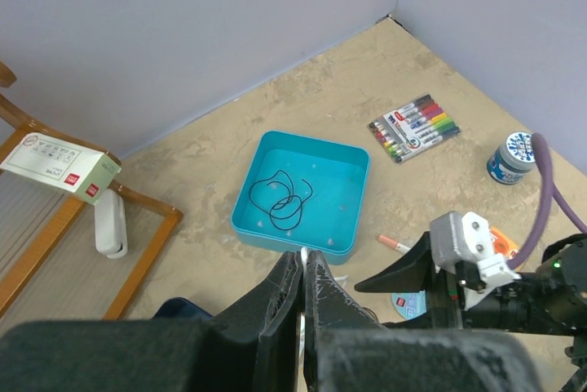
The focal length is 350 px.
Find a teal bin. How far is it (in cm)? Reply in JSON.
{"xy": [296, 158], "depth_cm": 62.4}
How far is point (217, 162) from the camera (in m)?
0.622
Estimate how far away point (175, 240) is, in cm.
55.6
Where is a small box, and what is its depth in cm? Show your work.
Position in the image: (72, 167)
Edges: (16, 147), (109, 183)
Apparent size = √((109 − 16)² + (183 − 147)²) = 100 px
Real size ≈ 11.7 cm
Distance from the camera = focal length × real size ÷ apparent size = 350 × 11.7 ÷ 100 = 40.9 cm
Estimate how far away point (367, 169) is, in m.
0.565
